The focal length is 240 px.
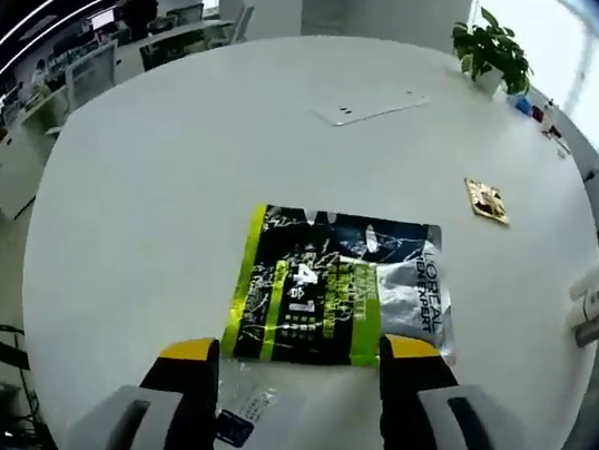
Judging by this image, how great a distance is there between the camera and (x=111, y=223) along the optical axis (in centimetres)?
18.2

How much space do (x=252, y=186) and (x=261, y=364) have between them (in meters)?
0.150

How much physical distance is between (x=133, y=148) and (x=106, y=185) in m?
0.068

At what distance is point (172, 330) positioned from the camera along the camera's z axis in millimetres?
135

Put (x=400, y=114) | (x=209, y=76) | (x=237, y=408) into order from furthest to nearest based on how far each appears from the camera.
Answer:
1. (x=209, y=76)
2. (x=400, y=114)
3. (x=237, y=408)

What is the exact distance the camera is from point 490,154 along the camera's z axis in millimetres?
296

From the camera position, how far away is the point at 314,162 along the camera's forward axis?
235mm

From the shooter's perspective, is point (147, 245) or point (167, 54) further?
point (167, 54)

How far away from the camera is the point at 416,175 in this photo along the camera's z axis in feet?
0.775

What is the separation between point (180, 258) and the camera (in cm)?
16.7

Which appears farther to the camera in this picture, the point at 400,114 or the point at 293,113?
the point at 400,114

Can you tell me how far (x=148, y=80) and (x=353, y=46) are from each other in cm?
65.3

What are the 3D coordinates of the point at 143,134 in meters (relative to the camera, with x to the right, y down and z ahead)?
(-0.226, -0.134, 0.270)

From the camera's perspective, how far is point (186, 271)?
0.530ft

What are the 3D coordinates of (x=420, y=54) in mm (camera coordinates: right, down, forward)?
(562, -798, 773)

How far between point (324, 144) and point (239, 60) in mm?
405

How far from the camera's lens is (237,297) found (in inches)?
5.68

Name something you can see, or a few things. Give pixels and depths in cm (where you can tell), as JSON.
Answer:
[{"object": "flat sheet", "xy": [369, 106], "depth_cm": 32.4}, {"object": "potted plant", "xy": [491, 49]}, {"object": "round white tabletop", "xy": [179, 177], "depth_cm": 21.7}, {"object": "blue tag", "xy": [235, 420], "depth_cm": 10.2}, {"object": "flat skincare sachet pack", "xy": [335, 283], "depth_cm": 15.1}]
